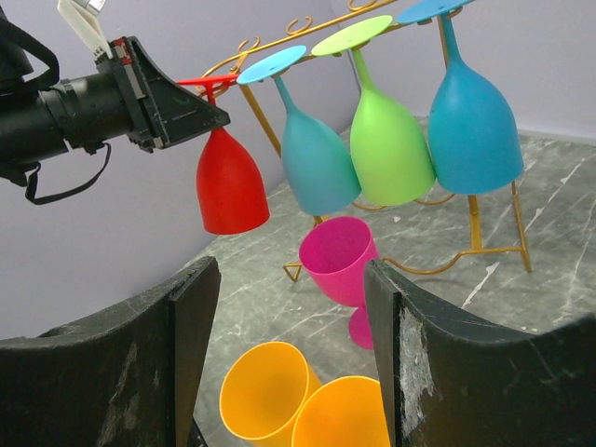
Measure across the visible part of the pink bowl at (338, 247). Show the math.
Real size ≈ 9.2 cm
Opposite edges: (326, 295), (349, 216)
Size in the image = sqrt((349 - 326)^2 + (295 - 216)^2) = 82 px
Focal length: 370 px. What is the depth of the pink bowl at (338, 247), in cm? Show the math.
Distance = focal length * real size / size in the image = 370 * 9.2 / 82 = 41.5 cm
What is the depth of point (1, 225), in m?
0.590
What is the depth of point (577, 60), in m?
0.533
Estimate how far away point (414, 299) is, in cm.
9.6
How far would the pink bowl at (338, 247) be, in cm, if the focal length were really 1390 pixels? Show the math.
Distance = focal length * real size / size in the image = 1390 * 9.2 / 82 = 156.0 cm
